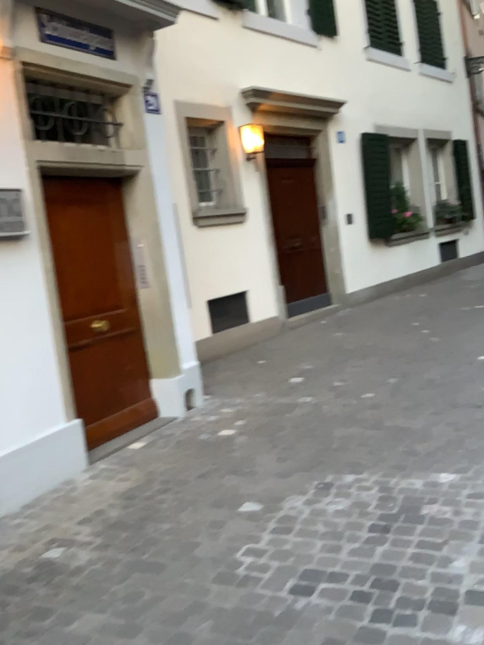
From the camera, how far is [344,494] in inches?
139

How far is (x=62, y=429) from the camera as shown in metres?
4.27

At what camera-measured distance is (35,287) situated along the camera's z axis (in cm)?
417

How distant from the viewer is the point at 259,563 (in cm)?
292

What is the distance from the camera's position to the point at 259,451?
14.1ft

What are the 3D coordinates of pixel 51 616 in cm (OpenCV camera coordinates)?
(-72, 111, 270)

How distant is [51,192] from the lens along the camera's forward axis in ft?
15.1

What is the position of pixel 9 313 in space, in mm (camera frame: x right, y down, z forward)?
(-1321, -48, 3951)

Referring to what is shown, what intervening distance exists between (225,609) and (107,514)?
3.83ft

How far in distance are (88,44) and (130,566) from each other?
3.37 metres

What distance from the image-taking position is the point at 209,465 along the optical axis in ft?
13.6

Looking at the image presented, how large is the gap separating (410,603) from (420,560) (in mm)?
305

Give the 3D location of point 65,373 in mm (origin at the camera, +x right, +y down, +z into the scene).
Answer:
(-1138, 325, 4510)

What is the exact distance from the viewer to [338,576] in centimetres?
276

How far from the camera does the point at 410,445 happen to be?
4127 mm
